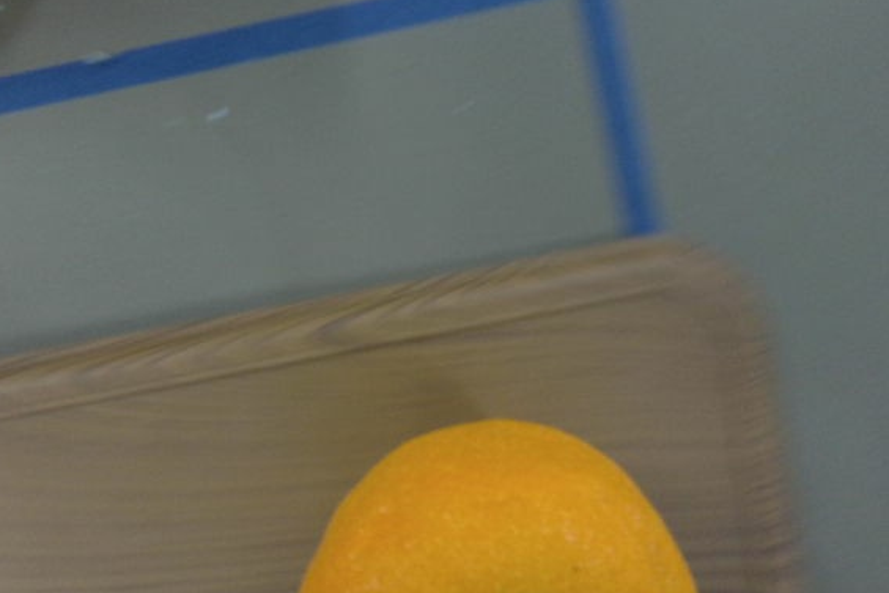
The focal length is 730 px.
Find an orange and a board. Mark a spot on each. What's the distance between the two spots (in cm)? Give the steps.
Orange: at (502, 543), depth ≈ 13.4 cm
Board: at (172, 441), depth ≈ 17.9 cm
Difference across the image ≈ 7.8 cm
Depth difference = 17.9 - 13.4 = 4.5 cm
Distance = sqrt(difference across the image^2 + depth difference^2) = sqrt(7.8^2 + 4.5^2) = 9.0 cm
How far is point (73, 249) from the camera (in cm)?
19.5
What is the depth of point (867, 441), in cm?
20.2
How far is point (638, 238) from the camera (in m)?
0.193
